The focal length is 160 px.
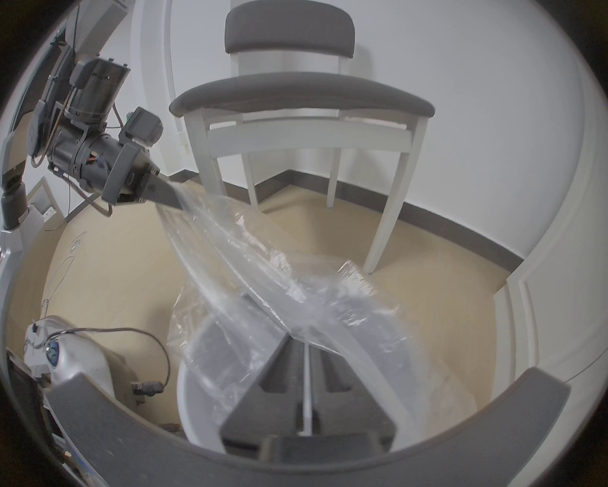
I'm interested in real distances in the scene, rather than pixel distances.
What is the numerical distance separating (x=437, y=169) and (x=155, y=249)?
1164mm

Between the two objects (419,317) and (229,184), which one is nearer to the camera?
(419,317)

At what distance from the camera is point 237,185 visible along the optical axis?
2.362ft

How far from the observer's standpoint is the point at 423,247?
0.553 metres

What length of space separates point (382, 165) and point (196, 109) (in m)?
0.650

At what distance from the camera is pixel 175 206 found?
5.36 inches

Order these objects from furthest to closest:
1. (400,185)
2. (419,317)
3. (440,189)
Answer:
(440,189) → (419,317) → (400,185)

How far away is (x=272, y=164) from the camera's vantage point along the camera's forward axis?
0.730 meters

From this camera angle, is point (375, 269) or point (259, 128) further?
point (375, 269)

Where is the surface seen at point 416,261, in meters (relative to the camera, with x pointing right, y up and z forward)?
(0.392, -0.061, 0.504)

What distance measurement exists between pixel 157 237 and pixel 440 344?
112.1cm

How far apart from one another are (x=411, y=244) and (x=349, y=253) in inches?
10.43

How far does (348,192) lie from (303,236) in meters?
0.330

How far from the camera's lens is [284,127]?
18.2 cm

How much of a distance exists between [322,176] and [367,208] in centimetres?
26.3

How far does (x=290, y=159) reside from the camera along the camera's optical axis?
0.806m

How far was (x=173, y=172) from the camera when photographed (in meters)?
0.935

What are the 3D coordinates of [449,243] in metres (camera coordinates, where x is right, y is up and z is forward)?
(0.626, 0.004, 0.567)

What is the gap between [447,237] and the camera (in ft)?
1.879

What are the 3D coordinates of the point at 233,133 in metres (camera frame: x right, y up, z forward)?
(-0.090, 0.140, 0.174)

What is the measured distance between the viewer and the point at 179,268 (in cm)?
48.7

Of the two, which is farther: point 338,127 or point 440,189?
point 440,189

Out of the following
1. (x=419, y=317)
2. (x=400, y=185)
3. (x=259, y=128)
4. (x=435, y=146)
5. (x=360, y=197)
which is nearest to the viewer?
(x=259, y=128)
